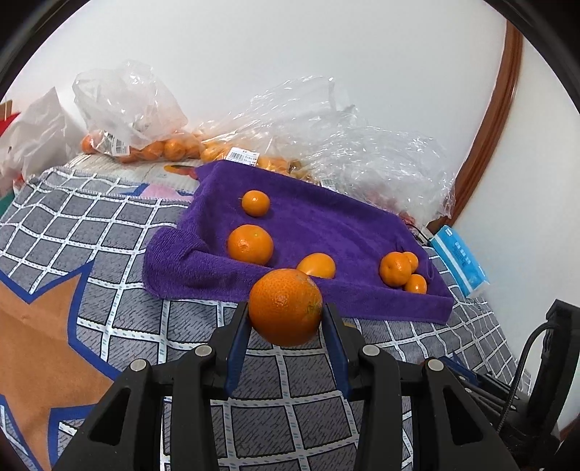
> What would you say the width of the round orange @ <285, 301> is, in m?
roughly 0.036 m
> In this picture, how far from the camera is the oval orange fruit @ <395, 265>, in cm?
roughly 24.3 cm
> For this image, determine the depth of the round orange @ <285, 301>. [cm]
roughly 9.9 cm
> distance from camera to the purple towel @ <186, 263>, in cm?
roughly 13.5 cm
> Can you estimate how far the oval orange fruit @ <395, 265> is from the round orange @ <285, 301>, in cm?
roughly 19.4 cm
